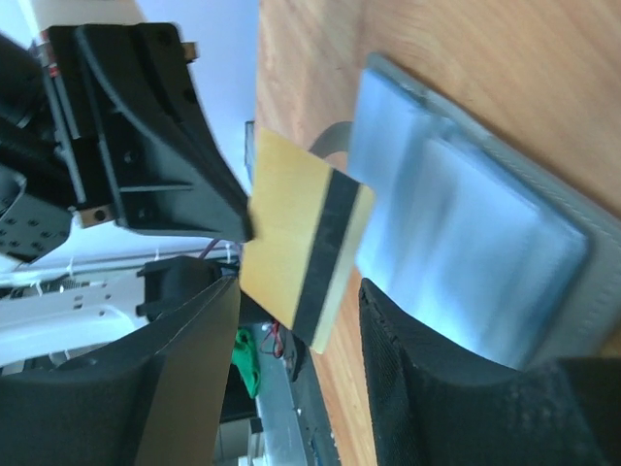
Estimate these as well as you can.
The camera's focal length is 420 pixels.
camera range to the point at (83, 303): 0.43 meters.
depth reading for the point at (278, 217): 0.17 meters.
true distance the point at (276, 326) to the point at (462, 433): 0.45 meters.
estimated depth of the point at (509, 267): 0.12 meters.
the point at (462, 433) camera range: 0.05 meters.
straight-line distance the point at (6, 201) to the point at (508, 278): 0.31 meters.
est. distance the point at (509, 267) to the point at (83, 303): 0.43 meters.
